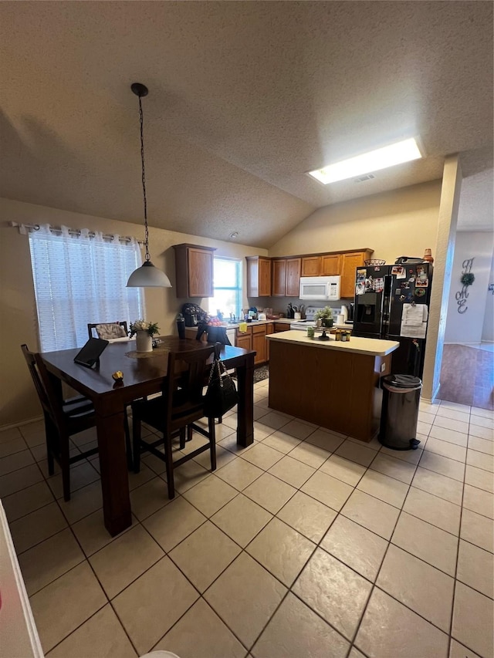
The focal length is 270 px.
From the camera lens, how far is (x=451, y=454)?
7.88 ft

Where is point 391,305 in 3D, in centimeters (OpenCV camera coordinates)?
(204, -33, 374)

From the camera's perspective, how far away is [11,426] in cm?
291

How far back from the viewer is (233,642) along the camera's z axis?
114cm

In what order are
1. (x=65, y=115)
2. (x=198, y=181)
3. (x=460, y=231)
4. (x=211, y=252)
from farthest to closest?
(x=460, y=231)
(x=211, y=252)
(x=198, y=181)
(x=65, y=115)

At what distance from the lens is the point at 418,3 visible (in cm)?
151

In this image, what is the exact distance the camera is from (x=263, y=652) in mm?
1110

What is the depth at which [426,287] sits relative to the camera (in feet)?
11.3

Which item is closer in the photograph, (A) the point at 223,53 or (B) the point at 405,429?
(A) the point at 223,53

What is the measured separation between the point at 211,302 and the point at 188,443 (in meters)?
3.00

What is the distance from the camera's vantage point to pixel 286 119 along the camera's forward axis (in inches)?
98.0

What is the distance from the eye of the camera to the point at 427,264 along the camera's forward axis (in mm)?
3445

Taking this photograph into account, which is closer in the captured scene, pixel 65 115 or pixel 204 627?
pixel 204 627

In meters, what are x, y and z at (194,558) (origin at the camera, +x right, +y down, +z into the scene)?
(-0.29, 1.29, 1.49)

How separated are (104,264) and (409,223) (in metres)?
4.54

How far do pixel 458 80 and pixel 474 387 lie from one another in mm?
3887

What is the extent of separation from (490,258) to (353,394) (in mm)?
6652

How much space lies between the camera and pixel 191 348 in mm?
2611

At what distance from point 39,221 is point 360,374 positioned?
3.84 m

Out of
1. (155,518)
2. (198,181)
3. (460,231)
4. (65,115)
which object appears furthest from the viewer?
(460,231)

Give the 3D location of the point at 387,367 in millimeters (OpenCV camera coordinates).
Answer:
(1482, 408, 2809)

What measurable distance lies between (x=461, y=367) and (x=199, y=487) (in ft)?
17.6

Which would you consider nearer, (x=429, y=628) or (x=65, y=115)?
(x=429, y=628)
